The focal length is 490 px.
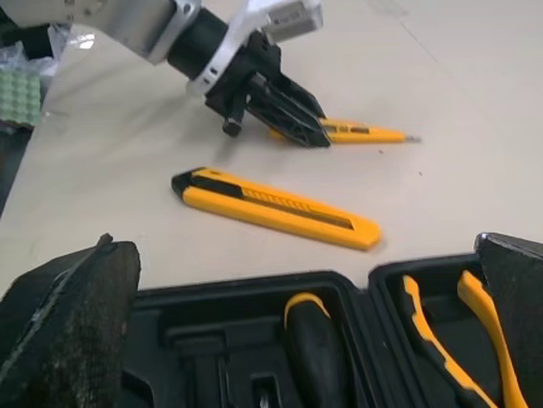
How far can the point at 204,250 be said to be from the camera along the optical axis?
0.932 feet

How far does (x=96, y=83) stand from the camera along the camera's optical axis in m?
0.437

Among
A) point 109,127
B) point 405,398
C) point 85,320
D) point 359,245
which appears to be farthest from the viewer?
point 109,127

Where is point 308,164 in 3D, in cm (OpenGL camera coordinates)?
(2.6, 2.8, -34.8)

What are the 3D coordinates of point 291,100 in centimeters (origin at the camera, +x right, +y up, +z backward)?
(1.4, 7.5, -35.3)

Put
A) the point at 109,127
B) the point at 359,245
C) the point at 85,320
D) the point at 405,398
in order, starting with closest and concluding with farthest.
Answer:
1. the point at 85,320
2. the point at 405,398
3. the point at 359,245
4. the point at 109,127

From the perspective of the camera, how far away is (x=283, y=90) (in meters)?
0.353

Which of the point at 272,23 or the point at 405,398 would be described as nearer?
the point at 405,398

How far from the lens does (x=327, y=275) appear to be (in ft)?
0.800

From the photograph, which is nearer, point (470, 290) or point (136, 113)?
point (470, 290)

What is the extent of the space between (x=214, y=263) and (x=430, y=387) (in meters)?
0.132

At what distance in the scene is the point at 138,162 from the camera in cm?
34.7

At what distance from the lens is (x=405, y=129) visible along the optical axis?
0.388m

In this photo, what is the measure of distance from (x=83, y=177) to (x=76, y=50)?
218 mm

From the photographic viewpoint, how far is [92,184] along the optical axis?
328 mm

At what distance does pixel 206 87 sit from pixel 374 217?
142 millimetres

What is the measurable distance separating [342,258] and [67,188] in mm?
186

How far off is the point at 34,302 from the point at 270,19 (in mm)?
282

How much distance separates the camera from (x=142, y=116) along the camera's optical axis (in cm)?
39.5

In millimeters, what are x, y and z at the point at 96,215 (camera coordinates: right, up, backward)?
(-110, -7, -305)

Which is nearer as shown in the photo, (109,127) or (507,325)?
(507,325)

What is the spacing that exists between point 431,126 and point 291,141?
11.8 centimetres

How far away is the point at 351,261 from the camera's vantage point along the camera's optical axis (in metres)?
0.280
